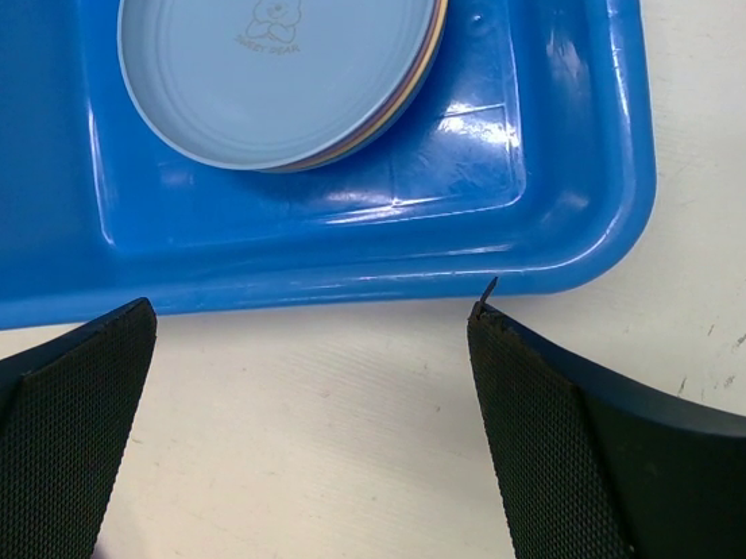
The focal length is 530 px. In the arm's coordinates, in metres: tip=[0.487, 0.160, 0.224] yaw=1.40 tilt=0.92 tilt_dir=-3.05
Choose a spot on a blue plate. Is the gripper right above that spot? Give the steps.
Blue plate: pixel (285, 35)
Spot straight below the gripper: (379, 289)
Offset right in the image ≈ -0.089 m
Offset up in the image ≈ 0.155 m
Image right, in the arm's axes = (cos(yaw), sin(yaw)) = (cos(1.40), sin(1.40)) = (0.170, 0.985)
Image up, in the arm's axes = (-sin(yaw), cos(yaw)) = (-0.985, 0.170)
Move = offset right × image right + offset up × image up = -0.089 × (0.170, 0.985) + 0.155 × (-0.985, 0.170) = (-0.168, -0.061) m
Target = tip + move = (0.487, 0.160) + (-0.168, -0.061) = (0.319, 0.099) m
Distance to move = √((-0.168)² + (-0.061)²) = 0.179 m
Lined up (within 0.02 m)? 0.179 ≥ 0.02, so no
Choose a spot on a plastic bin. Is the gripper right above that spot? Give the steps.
Plastic bin: pixel (574, 191)
Spot straight below the gripper: (379, 289)
Offset right in the image ≈ 0.081 m
Offset up in the image ≈ 0.044 m
Image right, in the arm's axes = (cos(yaw), sin(yaw)) = (cos(1.40), sin(1.40)) = (0.170, 0.985)
Image up, in the arm's axes = (-sin(yaw), cos(yaw)) = (-0.985, 0.170)
Move = offset right × image right + offset up × image up = 0.081 × (0.170, 0.985) + 0.044 × (-0.985, 0.170) = (-0.030, 0.087) m
Target = tip + move = (0.487, 0.160) + (-0.030, 0.087) = (0.457, 0.247) m
Distance to move = √((-0.030)² + 0.087²) = 0.092 m
Lined up (within 0.02 m)? 0.092 ≥ 0.02, so no
